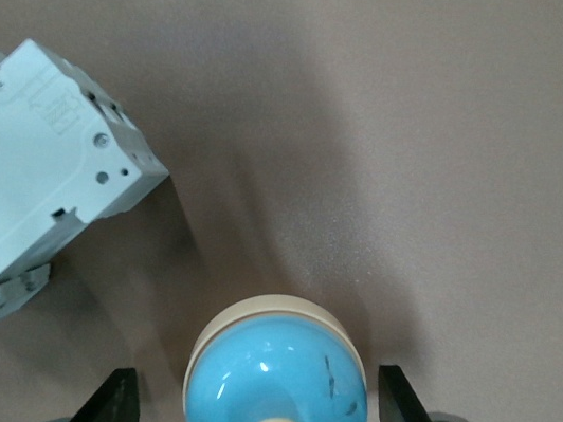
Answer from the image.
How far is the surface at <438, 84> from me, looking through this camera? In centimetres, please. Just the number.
14.2
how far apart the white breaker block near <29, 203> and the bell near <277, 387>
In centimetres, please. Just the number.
8.2
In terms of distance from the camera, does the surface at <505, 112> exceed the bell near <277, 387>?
yes
